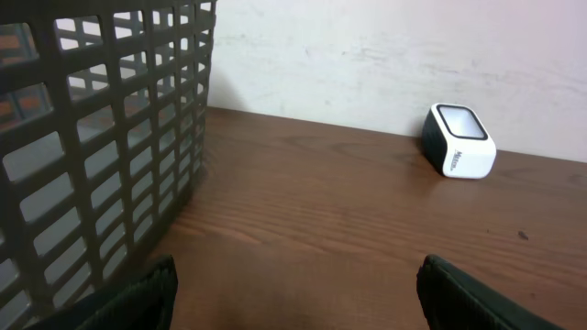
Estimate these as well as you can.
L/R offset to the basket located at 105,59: 0.099 meters left.
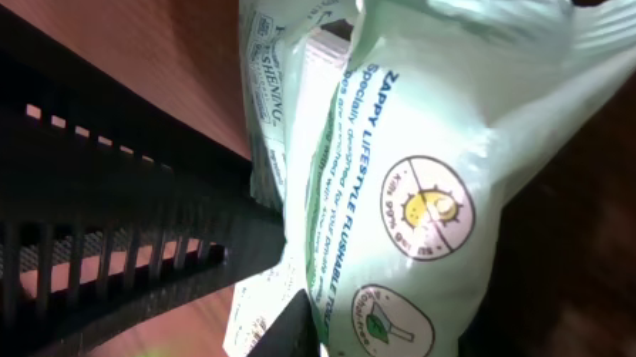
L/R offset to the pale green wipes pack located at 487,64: 0.018 meters right.
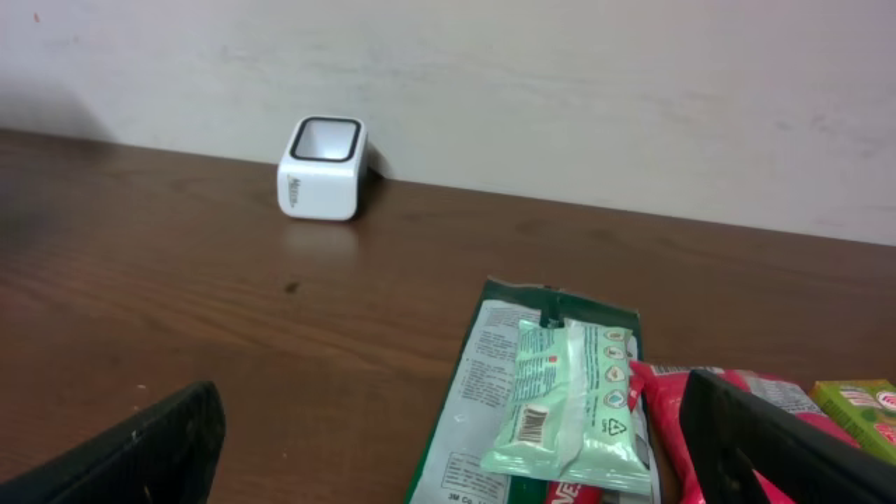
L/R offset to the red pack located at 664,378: 0.148 meters right.
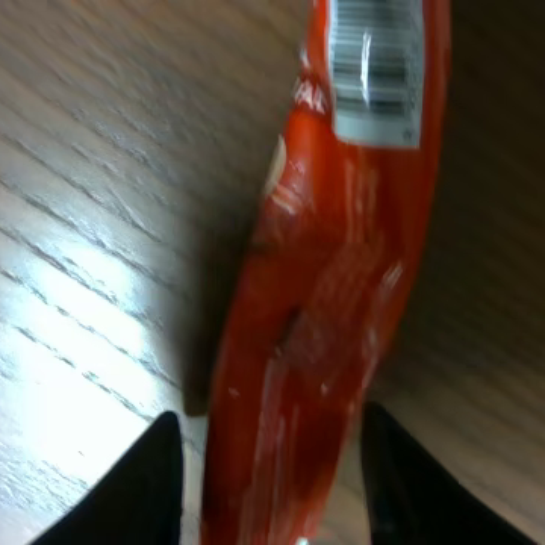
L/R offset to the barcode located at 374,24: 0.016 meters right.
